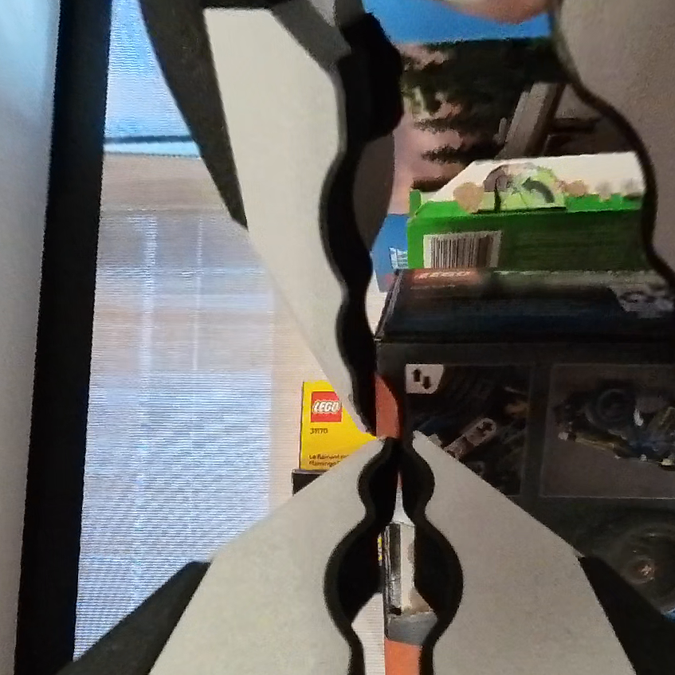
which is nearer, the green box located at [550, 229] or the point at [229, 109] the point at [229, 109]
Straight-line distance, the point at [9, 225] to the green box located at [550, 229]? No need to be exact. Write numbers in words. sixty-one centimetres
Report the point-to-point distance between the point at [127, 488] and the point at [650, 669]. No need to be exact. Write numbers in words. seventy centimetres
Compare the point at [421, 456] with the point at [9, 225]: which one is closer to the camera? the point at [421, 456]
am i right that the point at [630, 283] is further from camera than the point at [650, 669]
Answer yes or no. yes
Given 4 centimetres, is the point at [264, 577] nearer the camera than that? Answer yes or no. no
what depth is the point at [127, 488] at
No need to be exact. Write numbers in words. seventy centimetres
